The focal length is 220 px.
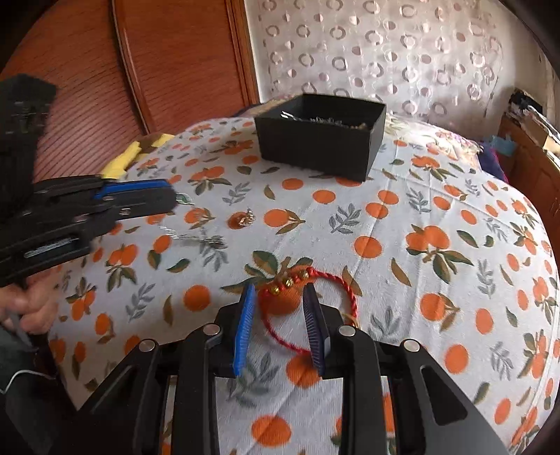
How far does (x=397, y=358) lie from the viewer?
0.207 feet

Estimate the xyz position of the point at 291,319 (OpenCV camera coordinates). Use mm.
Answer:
(7, 51, 125)

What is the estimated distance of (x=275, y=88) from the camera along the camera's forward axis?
189.9cm

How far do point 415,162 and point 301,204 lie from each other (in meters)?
0.167

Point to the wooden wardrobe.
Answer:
(139, 70)

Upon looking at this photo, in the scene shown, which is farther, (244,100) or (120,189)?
(244,100)

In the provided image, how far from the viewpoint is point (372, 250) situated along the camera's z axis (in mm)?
149

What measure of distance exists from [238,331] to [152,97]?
3.262 ft

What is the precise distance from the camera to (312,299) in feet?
0.332

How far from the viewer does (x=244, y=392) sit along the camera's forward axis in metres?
0.097

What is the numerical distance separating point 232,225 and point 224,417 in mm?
148

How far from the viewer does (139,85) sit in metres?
0.571

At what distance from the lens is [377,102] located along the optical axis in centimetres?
22.3

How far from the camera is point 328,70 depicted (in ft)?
5.038

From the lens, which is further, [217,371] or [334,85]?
[334,85]

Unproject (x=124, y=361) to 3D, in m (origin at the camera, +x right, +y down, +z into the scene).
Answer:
(-0.055, 0.045, 0.052)

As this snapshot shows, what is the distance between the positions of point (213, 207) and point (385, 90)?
6.671 feet

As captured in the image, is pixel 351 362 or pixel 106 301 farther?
pixel 106 301
